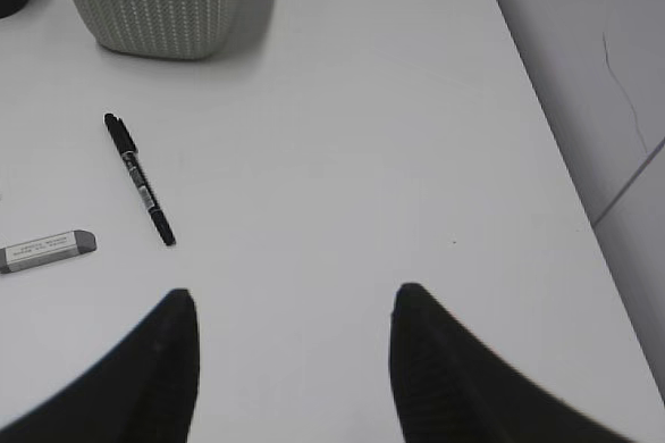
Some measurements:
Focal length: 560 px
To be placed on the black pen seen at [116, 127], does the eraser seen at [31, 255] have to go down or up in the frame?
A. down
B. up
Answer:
B
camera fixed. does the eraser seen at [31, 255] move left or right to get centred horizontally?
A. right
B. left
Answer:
A
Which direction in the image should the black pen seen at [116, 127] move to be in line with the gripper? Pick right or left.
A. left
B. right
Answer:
B
